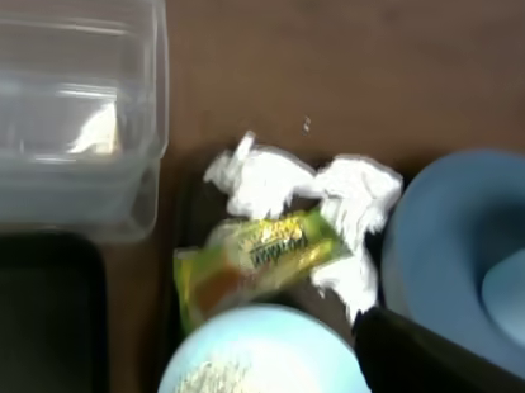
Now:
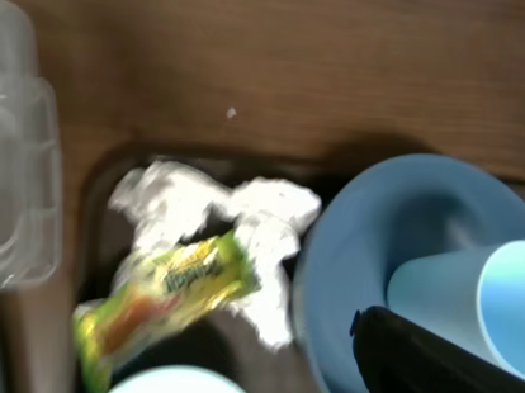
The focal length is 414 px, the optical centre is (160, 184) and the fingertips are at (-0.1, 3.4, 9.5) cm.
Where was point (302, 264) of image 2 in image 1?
[389, 245]
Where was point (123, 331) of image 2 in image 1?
[215, 290]
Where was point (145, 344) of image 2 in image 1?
[235, 306]
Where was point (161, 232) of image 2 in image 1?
[250, 204]
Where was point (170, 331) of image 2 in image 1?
[261, 293]
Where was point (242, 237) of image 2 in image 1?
[328, 212]
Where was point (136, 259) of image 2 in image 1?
[227, 228]
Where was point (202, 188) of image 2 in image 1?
[288, 166]
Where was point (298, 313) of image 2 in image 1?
[390, 296]
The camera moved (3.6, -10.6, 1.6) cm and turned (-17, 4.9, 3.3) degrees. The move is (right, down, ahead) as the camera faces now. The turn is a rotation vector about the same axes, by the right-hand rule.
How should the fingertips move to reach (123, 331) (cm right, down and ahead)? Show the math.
Same point in image 1: (215, 290)
Lens distortion: small
Corrected for the turn = (215, 290) rotated by (17, -4.9, -3.3) degrees = (180, 162)
Shift in y = 162 - 331 = -169 px
Pixels from centre = 162 - 184 = -22 px
Depth = (focal length * move down - pixels from centre * move ahead) / shift = (414 * (-10.6) - (-22) * 1.6) / (-169) = (-4388.4 - (-35.2)) / (-169) = -4353.2 / (-169) = 25.8 cm
Right of the camera = (x - centre x) * depth / focal length = (123 - 160) * 25.8 / 414 = -2.3 cm
Down from the camera = (y - centre y) * depth / focal length = (331 - 184) * 25.8 / 414 = 9.2 cm
From the fingertips = (right, down, depth) - fingertips = (-2.3, 9.2, 25.8) - (-0.1, 3.4, 9.5) = (-2.2, 5.8, 16.3) cm
Between the fingers? no
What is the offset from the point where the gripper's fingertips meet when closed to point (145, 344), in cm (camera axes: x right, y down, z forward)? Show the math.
Same point in image 1: (235, 306)
Lens distortion: small
Corrected for the turn = (235, 306) rotated by (17, -4.9, -3.3) degrees = (200, 176)
Shift in y = 176 - 344 = -168 px
Pixels from centre = 176 - 184 = -8 px
Depth = (focal length * move down - pixels from centre * move ahead) / shift = (414 * (-10.6) - (-8) * 1.6) / (-168) = (-4388.4 - (-12.8)) / (-168) = -4375.6 / (-168) = 26.0 cm
Right of the camera = (x - centre x) * depth / focal length = (145 - 160) * 26.0 / 414 = -0.9 cm
Down from the camera = (y - centre y) * depth / focal length = (344 - 184) * 26.0 / 414 = 10.0 cm
From the fingertips = (right, down, depth) - fingertips = (-0.9, 10.0, 26.0) - (-0.1, 3.4, 9.5) = (-0.8, 6.6, 16.5) cm
Between the fingers? no
